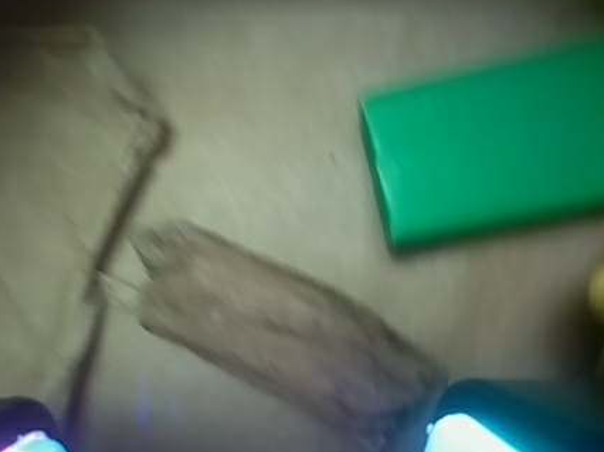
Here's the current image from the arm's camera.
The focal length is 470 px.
Input: is point x=342, y=60 closer than 23 cm to the camera
Return a boolean.
Output: True
Input: Camera distance of point x=133, y=74 in cm?
Output: Approx. 9.9 cm.
Input: depth from camera for point x=105, y=363
Use cm.
Output: Approx. 8.9 cm.
Input: Now find how far point x=133, y=74 is from point x=192, y=404. Use cm.
Output: Approx. 7.1 cm.
